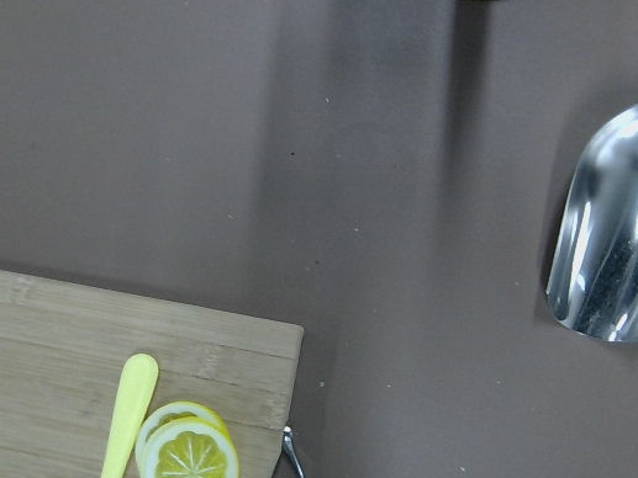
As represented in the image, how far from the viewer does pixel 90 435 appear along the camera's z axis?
0.366 m

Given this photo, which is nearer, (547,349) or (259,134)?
(547,349)

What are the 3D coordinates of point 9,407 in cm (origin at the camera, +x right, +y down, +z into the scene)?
(-19.9, 10.9, 37.3)

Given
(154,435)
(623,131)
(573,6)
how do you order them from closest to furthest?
(623,131), (154,435), (573,6)

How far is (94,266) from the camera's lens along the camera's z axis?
39.2cm

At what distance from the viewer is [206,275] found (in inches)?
15.14

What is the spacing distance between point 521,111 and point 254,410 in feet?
0.859

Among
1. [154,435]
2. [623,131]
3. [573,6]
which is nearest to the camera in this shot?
[623,131]

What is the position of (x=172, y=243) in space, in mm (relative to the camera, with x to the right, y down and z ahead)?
(-99, 3, 389)

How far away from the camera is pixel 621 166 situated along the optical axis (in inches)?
12.63

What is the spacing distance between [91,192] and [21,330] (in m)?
0.101

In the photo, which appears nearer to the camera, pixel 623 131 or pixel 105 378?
pixel 623 131

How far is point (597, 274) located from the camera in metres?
0.330

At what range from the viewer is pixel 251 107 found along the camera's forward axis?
39.5 cm

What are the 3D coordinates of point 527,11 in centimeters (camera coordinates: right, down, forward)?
(14.2, -15.5, 38.4)

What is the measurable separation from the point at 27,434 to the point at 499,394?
0.302 metres

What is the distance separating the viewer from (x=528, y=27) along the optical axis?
0.383m

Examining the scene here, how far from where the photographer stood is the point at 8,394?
0.374 meters

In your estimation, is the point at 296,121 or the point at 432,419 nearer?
the point at 432,419

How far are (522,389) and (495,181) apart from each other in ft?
0.445

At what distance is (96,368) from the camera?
0.371 metres

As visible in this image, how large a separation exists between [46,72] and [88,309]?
0.572 feet
